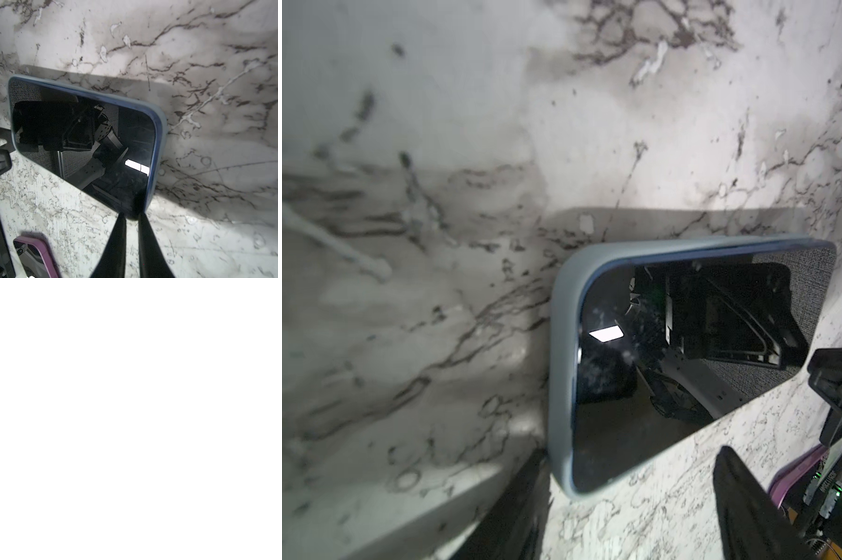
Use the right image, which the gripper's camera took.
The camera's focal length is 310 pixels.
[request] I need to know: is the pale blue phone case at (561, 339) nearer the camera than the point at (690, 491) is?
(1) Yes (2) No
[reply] (1)
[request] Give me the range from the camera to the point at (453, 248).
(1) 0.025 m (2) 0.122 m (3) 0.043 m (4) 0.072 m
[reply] (4)
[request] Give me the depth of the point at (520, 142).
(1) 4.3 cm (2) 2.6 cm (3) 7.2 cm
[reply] (3)
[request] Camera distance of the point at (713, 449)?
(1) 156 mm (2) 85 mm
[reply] (1)
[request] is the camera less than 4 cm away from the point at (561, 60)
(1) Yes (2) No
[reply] (2)
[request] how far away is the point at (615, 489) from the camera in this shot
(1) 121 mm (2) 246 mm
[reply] (1)
